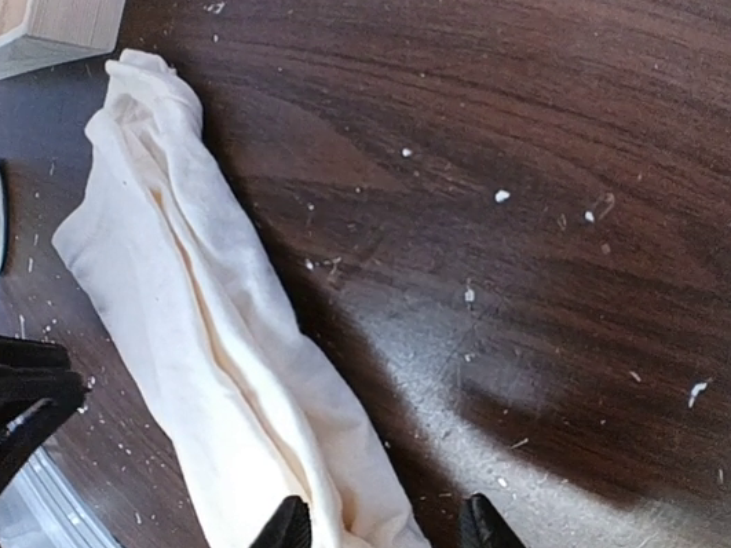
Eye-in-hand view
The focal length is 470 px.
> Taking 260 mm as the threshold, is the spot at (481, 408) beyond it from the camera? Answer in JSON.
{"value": false}
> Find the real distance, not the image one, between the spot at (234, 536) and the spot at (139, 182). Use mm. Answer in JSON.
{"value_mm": 122}
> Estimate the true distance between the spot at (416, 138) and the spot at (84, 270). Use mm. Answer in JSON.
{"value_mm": 157}
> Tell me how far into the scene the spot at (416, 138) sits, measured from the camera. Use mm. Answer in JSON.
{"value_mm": 117}
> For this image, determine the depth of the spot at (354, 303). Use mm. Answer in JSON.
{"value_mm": 132}
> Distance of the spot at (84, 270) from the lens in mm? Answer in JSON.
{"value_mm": 183}
